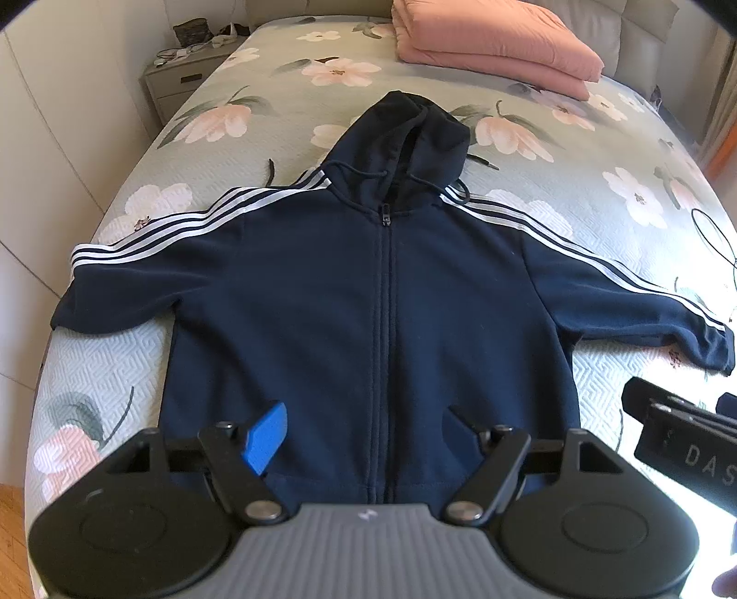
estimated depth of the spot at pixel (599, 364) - 38.9 cm.
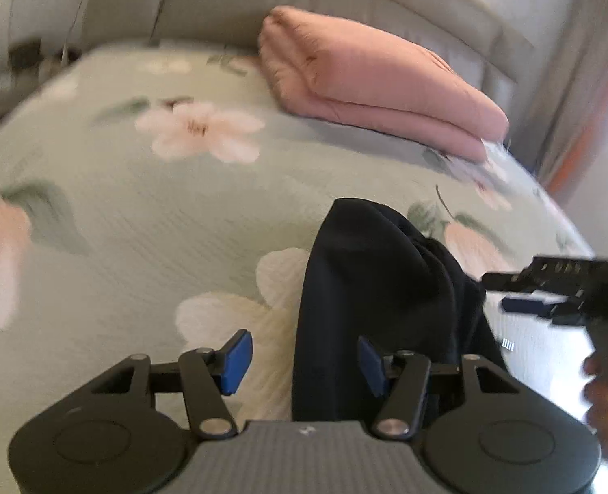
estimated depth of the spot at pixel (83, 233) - 23.1 cm.
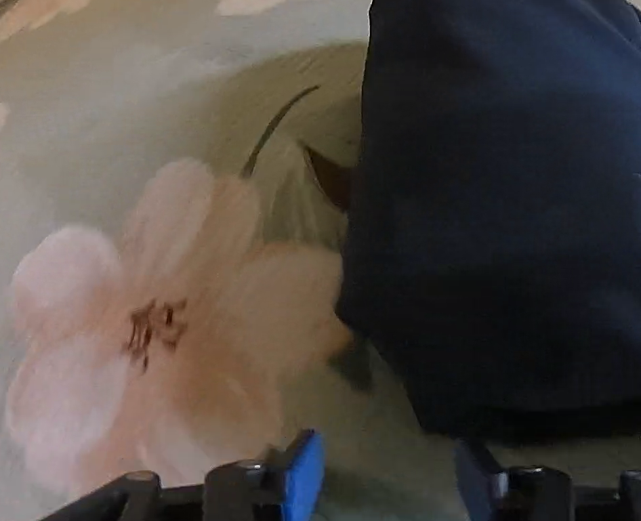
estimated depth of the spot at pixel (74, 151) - 34.7 cm.
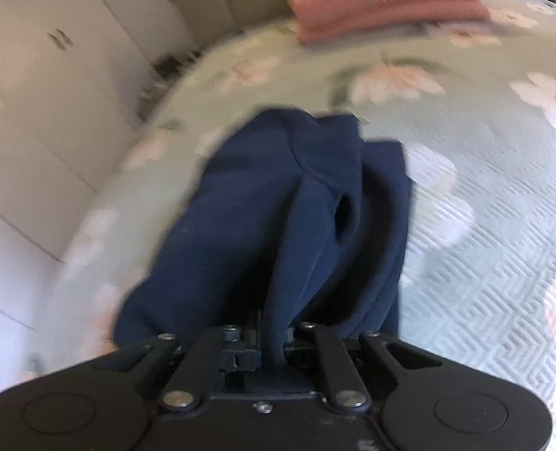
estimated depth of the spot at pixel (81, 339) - 39.4 cm.
